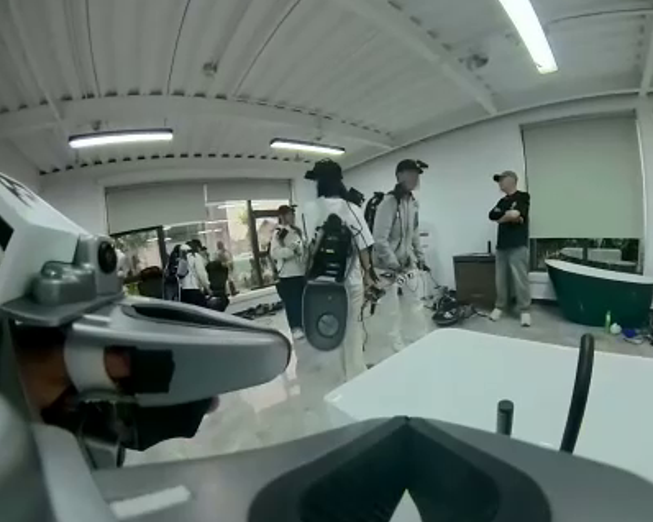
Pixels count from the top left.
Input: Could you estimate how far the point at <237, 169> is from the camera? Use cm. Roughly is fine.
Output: 466
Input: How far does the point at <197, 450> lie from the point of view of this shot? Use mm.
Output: 1285
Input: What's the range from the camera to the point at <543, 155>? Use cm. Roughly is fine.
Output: 228
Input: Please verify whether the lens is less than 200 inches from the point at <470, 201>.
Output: yes
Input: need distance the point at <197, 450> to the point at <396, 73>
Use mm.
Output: 3556
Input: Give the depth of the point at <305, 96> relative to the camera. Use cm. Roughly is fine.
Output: 276
